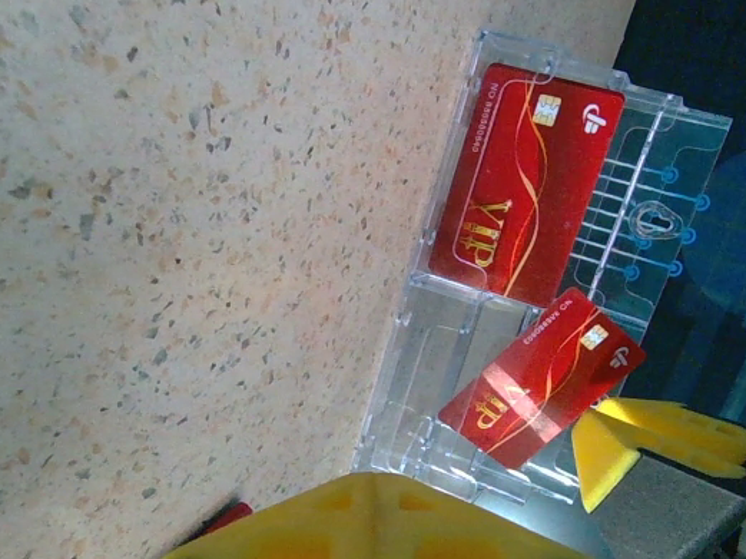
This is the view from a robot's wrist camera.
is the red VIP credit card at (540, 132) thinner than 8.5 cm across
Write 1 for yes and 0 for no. 1
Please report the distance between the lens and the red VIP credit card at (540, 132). Looks like 21.6 cm.
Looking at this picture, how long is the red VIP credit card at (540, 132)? Approximately 8.5 cm.
